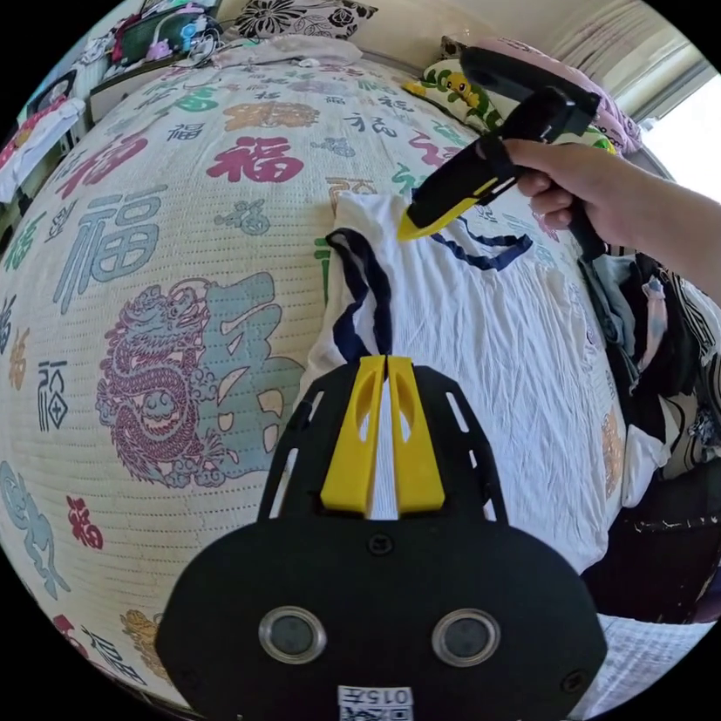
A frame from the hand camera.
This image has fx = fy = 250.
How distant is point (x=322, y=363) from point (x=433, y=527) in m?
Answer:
0.148 m
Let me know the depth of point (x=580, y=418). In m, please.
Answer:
0.274 m
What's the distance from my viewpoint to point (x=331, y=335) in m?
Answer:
0.191 m
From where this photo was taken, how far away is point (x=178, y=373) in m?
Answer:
0.157 m
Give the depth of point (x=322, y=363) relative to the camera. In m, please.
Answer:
0.185 m
